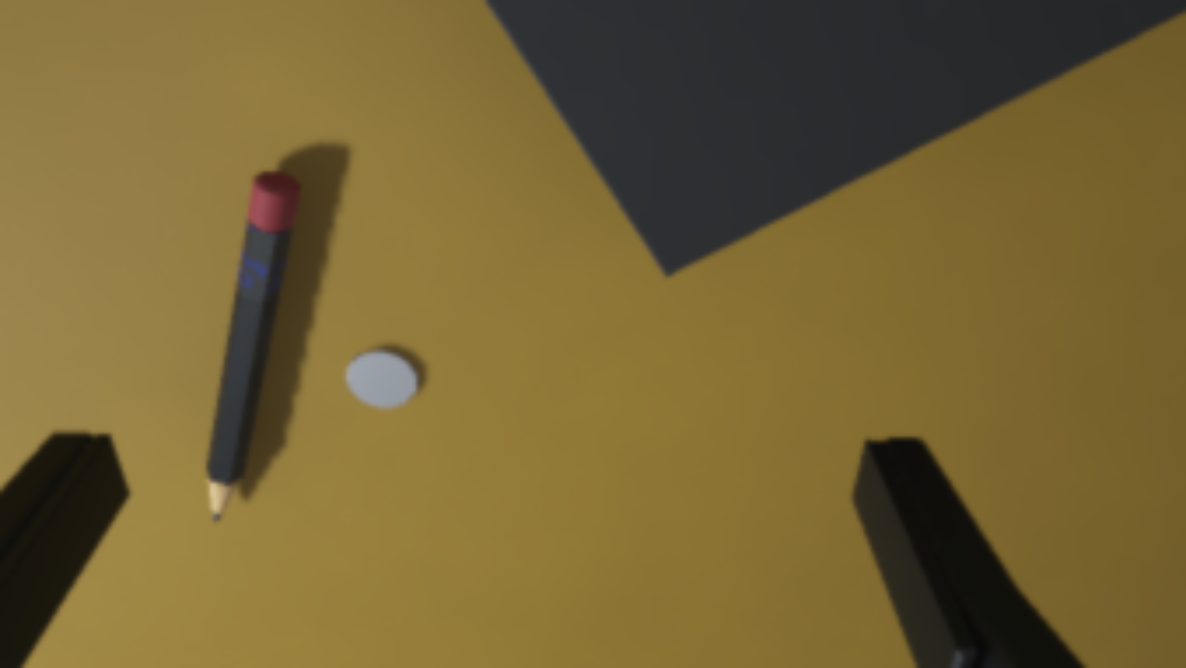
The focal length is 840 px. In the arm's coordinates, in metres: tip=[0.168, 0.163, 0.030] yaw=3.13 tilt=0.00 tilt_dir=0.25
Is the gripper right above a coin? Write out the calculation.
Coin: pixel (383, 379)
Going straight down, the gripper lands at: (530, 162)
Error right in the picture ≈ -0.041 m
Error up in the picture ≈ -0.064 m
Picture right, in the arm's axes = (cos(yaw), sin(yaw)) = (cos(3.13), sin(3.13)) = (-1.000, 0.012)
Picture up, in the arm's axes = (-sin(yaw), cos(yaw)) = (-0.012, -1.000)
Move = error right × picture right + error up × picture up = -0.041 × (-1.000, 0.012) + (-0.064) × (-0.012, -1.000) = (0.042, 0.064) m
Target = tip + move = (0.168, 0.163) + (0.042, 0.064) = (0.210, 0.227) m
Length of the move = √(0.042² + 0.064²) = 0.077 m
Lined up (within 0.02 m)? 0.077 ≥ 0.02, so no
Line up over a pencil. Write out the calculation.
Pencil: pixel (250, 330)
Going straight down, the gripper lands at: (530, 162)
Error right in the picture ≈ -0.071 m
Error up in the picture ≈ -0.043 m
Picture right, in the arm's axes = (cos(yaw), sin(yaw)) = (cos(3.13), sin(3.13)) = (-1.000, 0.012)
Picture up, in the arm's axes = (-sin(yaw), cos(yaw)) = (-0.012, -1.000)
Move = error right × picture right + error up × picture up = -0.071 × (-1.000, 0.012) + (-0.043) × (-0.012, -1.000) = (0.072, 0.042) m
Target = tip + move = (0.168, 0.163) + (0.072, 0.042) = (0.240, 0.205) m
Length of the move = √(0.072² + 0.042²) = 0.083 m
Lined up to begin with (within 0.02 m)? 0.083 ≥ 0.02, so no
